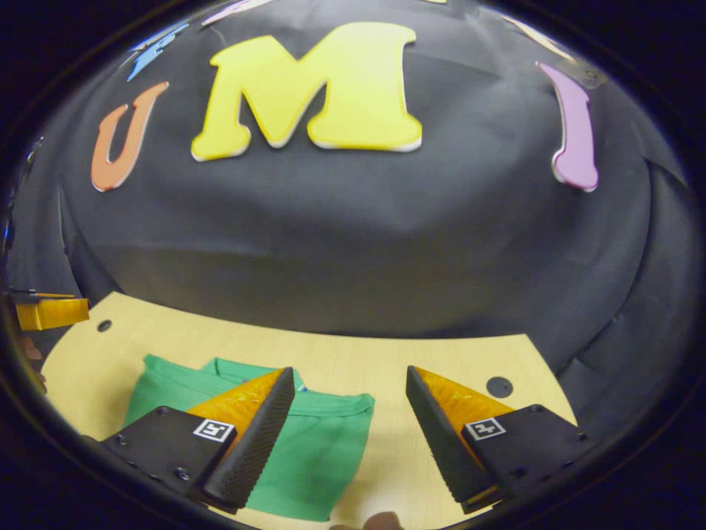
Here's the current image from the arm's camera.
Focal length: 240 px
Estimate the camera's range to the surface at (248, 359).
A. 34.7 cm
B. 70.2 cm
A
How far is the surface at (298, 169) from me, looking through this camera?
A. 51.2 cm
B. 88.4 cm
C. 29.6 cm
C
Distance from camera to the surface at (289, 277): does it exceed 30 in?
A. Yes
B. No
B
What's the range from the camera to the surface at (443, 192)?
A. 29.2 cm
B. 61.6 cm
A
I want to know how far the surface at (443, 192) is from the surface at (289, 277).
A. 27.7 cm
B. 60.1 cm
A
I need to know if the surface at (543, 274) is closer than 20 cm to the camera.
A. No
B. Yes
A
